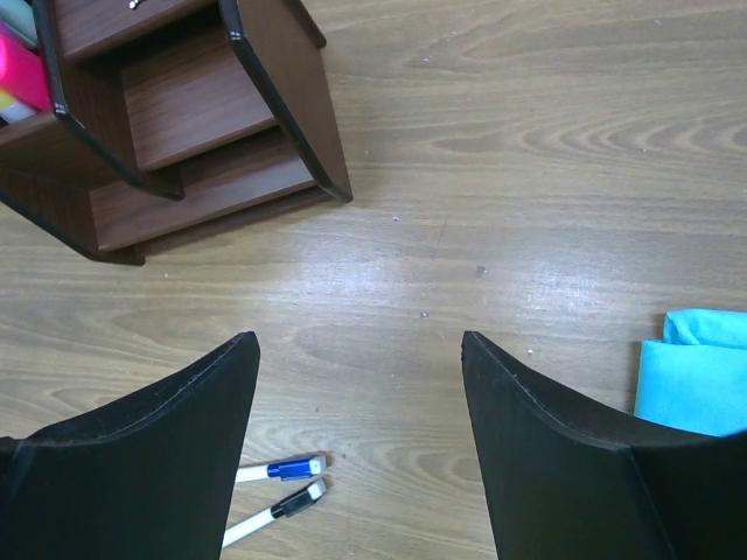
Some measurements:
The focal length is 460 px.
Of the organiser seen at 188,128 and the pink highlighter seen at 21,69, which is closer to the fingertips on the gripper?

organiser

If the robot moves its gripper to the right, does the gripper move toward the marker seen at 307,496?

no

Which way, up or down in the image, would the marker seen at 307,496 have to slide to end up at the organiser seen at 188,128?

up

